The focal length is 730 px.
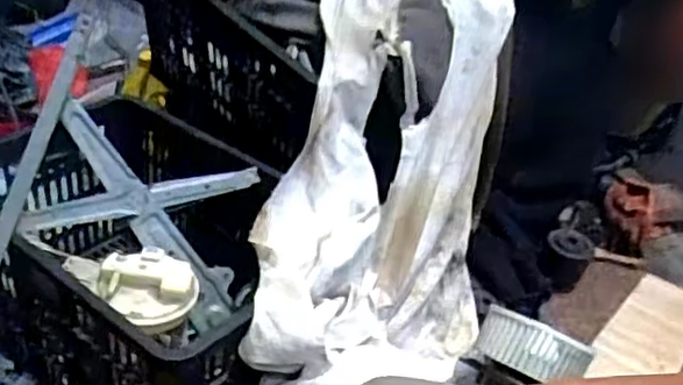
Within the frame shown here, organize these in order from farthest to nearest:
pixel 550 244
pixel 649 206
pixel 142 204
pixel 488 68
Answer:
1. pixel 649 206
2. pixel 550 244
3. pixel 488 68
4. pixel 142 204

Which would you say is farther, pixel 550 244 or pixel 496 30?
pixel 550 244

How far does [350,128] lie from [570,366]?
0.427m

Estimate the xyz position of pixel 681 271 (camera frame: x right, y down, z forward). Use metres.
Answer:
(0.610, 0.152, 1.475)

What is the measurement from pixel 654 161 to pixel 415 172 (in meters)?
0.829

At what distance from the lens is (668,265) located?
148.2cm

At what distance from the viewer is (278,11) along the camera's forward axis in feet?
3.496

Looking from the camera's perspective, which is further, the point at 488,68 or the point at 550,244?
the point at 550,244

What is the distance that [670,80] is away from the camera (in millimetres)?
1610

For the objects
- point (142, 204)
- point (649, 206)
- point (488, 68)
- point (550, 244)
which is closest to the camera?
point (142, 204)

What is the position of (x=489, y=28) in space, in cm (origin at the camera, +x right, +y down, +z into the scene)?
(18.6, -21.4, 104.1)

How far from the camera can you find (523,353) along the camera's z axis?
3.320 feet

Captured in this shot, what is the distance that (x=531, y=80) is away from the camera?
1.455 metres

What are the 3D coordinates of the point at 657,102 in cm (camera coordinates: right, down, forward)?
(61.7, -17.2, 163.1)

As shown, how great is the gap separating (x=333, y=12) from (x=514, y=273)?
21.17 inches

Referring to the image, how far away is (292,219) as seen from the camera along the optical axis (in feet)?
3.042

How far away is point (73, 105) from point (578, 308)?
0.894 m

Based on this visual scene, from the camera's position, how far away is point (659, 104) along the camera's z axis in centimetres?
163.4

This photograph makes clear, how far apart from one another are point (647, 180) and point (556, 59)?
363 mm

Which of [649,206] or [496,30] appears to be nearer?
[496,30]

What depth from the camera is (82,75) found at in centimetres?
145.9

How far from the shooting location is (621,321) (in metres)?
1.314

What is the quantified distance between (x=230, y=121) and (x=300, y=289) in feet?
1.617
